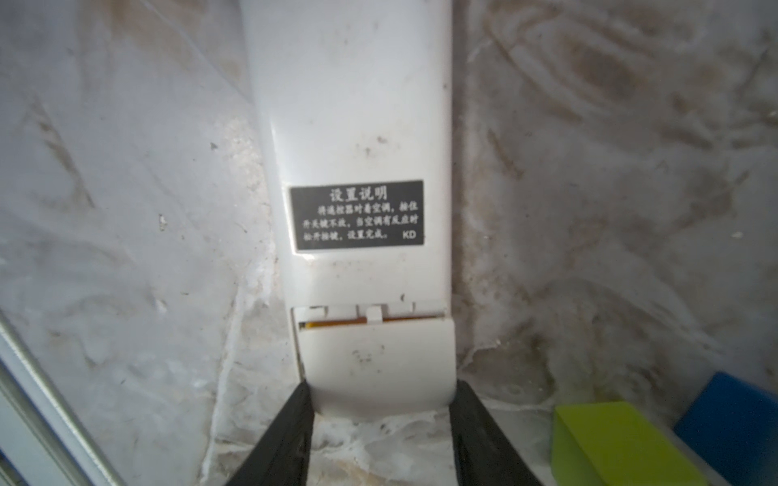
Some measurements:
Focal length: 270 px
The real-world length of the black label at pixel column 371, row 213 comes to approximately 0.04 m.
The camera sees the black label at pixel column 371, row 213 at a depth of 0.08 m.
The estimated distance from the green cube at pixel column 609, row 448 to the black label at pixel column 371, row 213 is 0.11 m.
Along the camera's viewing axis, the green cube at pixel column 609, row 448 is 0.09 m out.
